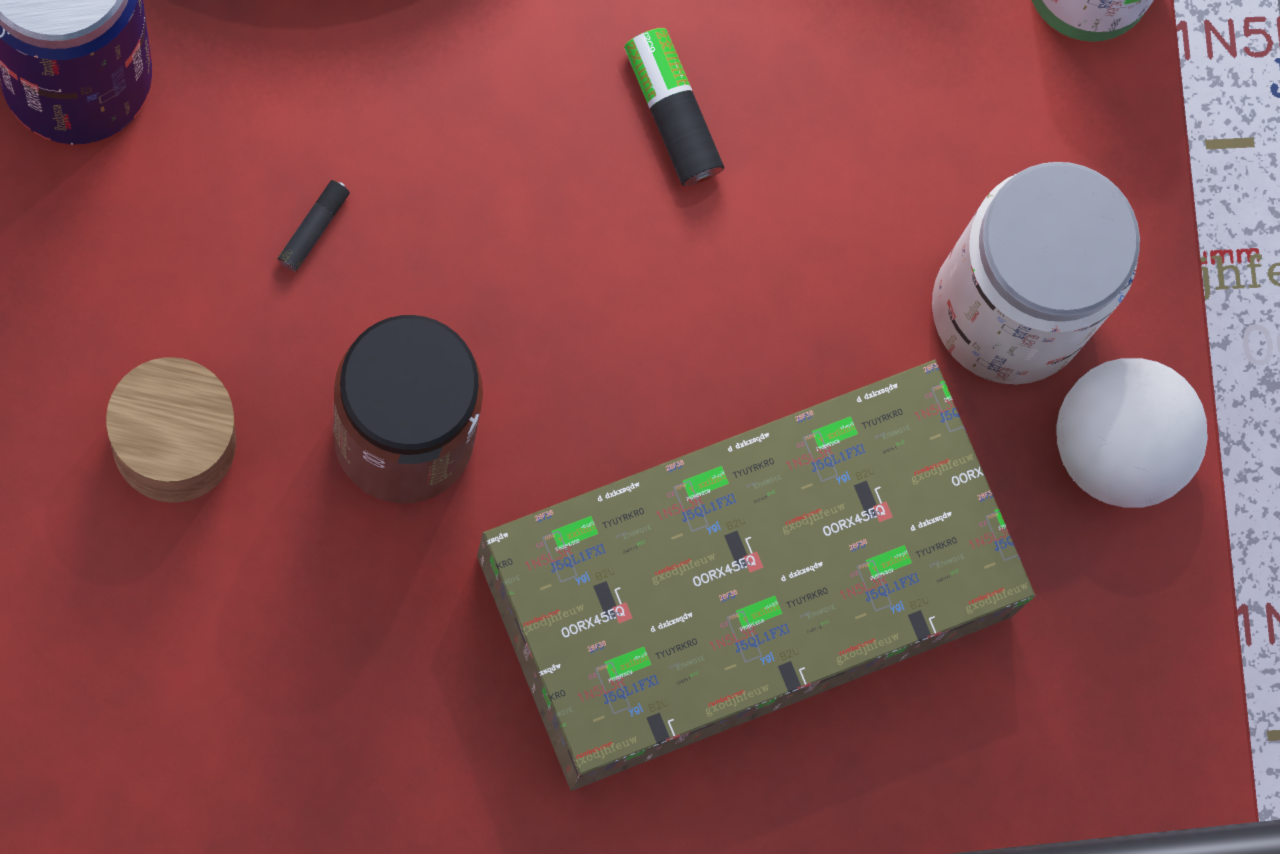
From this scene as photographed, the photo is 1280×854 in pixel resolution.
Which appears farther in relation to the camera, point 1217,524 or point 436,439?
point 1217,524

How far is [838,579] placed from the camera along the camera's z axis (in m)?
1.682

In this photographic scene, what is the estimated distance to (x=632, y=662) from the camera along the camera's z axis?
1.667m

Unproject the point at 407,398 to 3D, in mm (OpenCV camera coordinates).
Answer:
(-97, -12, 1627)

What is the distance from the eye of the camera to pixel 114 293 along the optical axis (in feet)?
5.721

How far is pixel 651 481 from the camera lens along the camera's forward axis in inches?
66.29

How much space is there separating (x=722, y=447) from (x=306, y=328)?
20.1cm

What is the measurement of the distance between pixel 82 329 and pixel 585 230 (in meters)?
0.230

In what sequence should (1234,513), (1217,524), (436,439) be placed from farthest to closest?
(1234,513) → (1217,524) → (436,439)

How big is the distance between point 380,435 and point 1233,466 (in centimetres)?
93.2

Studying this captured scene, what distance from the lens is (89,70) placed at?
1.649 m

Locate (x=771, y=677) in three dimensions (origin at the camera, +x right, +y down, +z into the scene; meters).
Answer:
(0.056, 0.107, 1.671)

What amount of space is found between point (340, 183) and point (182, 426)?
143mm

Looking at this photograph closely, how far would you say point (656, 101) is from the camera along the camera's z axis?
176.4 cm

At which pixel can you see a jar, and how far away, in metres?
(406, 409), 1.626 metres

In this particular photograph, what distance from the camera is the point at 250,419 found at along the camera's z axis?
5.699 ft

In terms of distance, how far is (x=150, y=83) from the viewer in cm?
175.6
